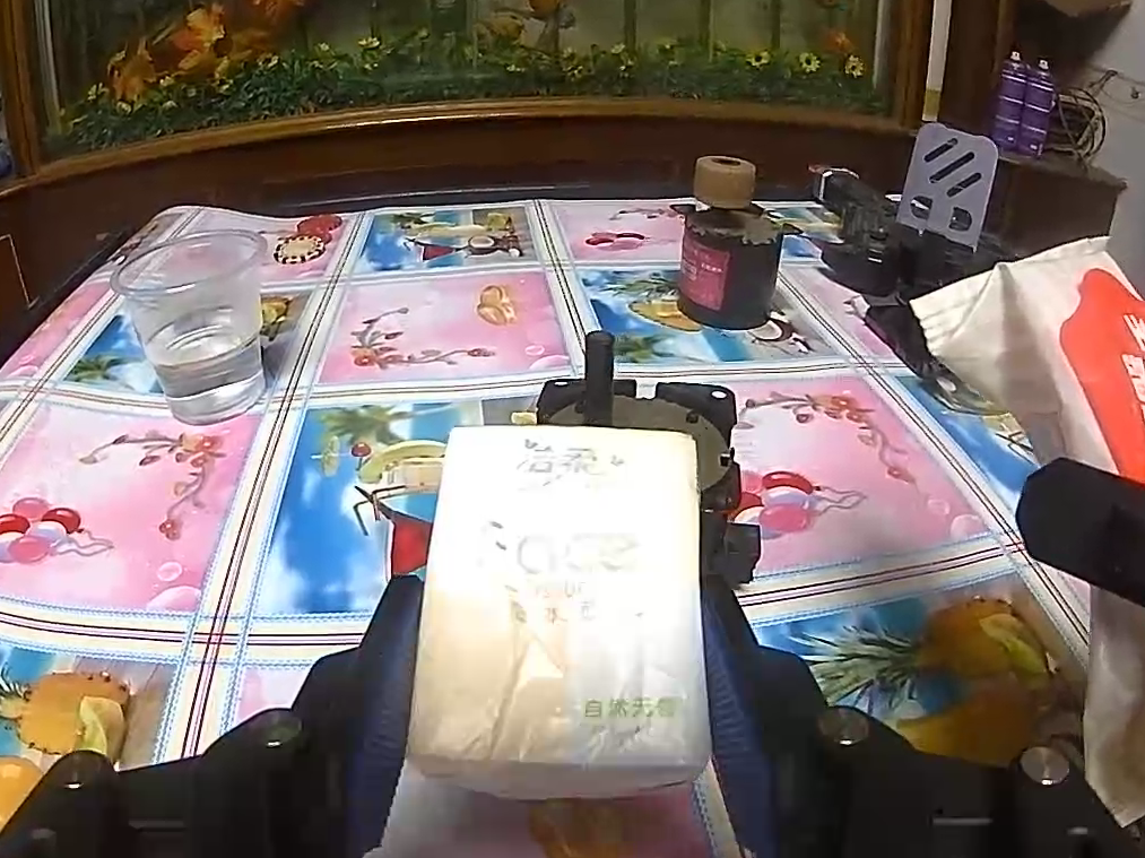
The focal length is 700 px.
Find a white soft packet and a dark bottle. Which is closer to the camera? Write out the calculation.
White soft packet: pixel (560, 677), depth: about 10.3 cm
Dark bottle: pixel (729, 239), depth: about 36.5 cm
Depths: 10.3 < 36.5
Closer: white soft packet
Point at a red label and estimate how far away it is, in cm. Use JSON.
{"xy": [1137, 377], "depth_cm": 10.0}
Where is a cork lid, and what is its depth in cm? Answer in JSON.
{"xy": [722, 178], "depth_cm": 35.5}
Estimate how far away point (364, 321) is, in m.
0.399
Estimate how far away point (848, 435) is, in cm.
30.2
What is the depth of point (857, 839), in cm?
5.7
